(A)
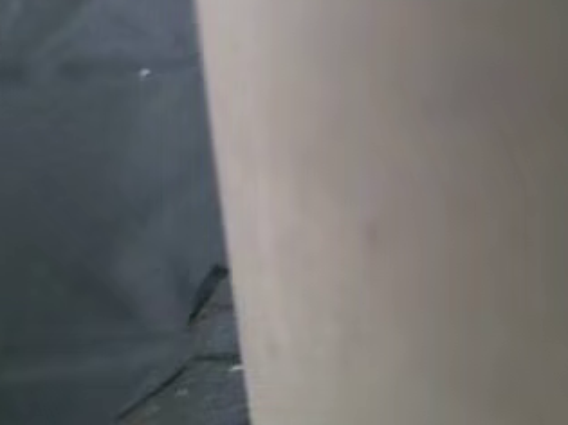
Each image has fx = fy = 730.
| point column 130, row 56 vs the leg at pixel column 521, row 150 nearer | The leg at pixel column 521, row 150 |
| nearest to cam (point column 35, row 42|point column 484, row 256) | Point column 484, row 256 |
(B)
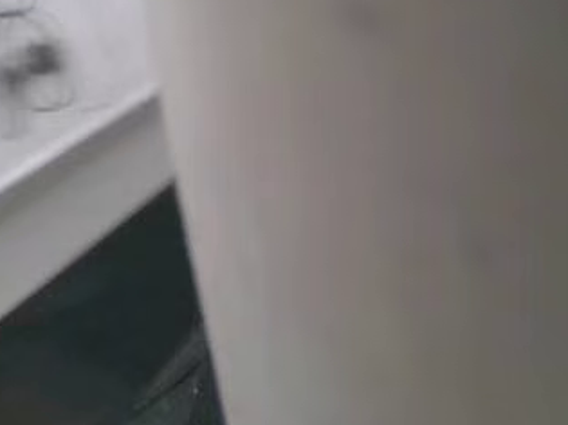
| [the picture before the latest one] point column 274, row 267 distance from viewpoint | 5.5 centimeters |
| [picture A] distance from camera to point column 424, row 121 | 4.2 centimeters |
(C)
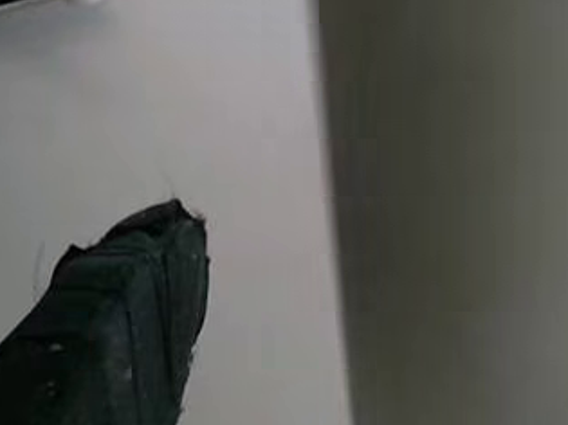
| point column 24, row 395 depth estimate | 6.7 centimeters |
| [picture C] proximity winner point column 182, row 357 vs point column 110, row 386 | Point column 110, row 386 |
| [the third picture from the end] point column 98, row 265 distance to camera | 23.4 centimeters |
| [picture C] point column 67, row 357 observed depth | 7.0 centimeters |
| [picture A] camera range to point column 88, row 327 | 21.8 centimeters |
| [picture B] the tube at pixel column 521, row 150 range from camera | 4.3 centimeters |
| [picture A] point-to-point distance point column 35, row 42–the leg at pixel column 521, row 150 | 32.6 centimeters |
